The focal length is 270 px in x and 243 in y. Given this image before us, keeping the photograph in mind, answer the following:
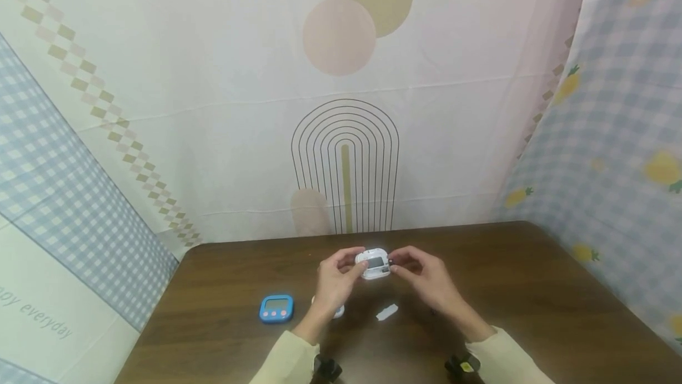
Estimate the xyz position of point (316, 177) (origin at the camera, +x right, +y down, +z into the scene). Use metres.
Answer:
(-0.059, -0.040, 0.639)

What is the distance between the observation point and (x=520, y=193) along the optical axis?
0.72 meters

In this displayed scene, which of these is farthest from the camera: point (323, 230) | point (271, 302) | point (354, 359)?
point (323, 230)

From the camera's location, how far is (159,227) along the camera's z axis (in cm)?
64.2

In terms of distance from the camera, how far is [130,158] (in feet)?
1.74

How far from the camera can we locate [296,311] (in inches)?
22.34

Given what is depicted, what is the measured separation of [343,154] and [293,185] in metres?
0.15

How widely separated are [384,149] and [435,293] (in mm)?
343

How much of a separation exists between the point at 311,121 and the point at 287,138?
68 mm

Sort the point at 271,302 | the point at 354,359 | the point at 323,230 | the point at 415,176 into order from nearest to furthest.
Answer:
the point at 354,359 < the point at 271,302 < the point at 415,176 < the point at 323,230

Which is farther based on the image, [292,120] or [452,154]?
[452,154]

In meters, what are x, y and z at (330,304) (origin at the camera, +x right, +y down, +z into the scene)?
(-0.017, 0.206, 0.437)

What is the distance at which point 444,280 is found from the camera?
1.417ft

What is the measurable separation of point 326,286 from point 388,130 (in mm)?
371

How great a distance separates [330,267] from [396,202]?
0.31m

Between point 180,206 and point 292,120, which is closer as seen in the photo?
point 292,120

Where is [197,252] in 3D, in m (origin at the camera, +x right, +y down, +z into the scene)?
(-0.402, 0.185, 0.730)

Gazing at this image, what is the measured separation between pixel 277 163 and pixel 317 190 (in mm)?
123

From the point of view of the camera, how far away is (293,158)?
60.0cm

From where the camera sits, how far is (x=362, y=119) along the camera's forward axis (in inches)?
22.06

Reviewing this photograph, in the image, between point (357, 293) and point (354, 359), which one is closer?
point (354, 359)

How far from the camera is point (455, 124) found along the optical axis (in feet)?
1.91

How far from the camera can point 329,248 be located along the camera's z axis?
0.75 m
